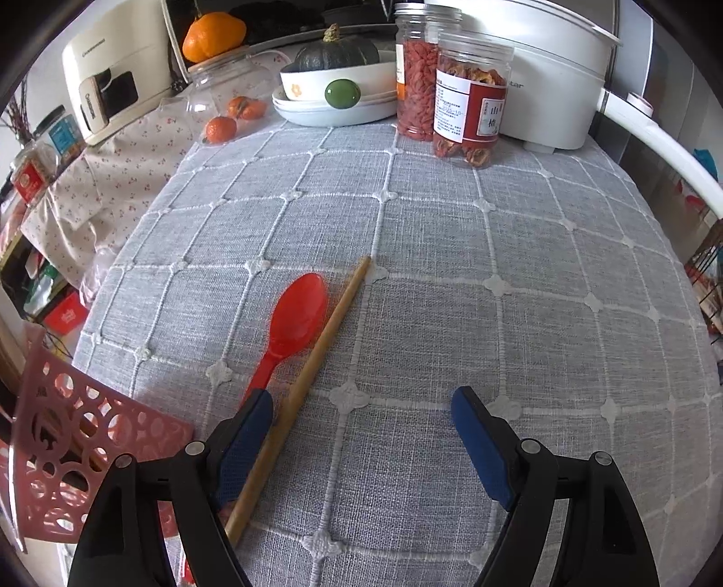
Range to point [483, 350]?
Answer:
126 mm
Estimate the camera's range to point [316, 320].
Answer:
135 mm
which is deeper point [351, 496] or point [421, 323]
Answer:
point [421, 323]
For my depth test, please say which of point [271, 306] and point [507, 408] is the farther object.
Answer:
point [271, 306]
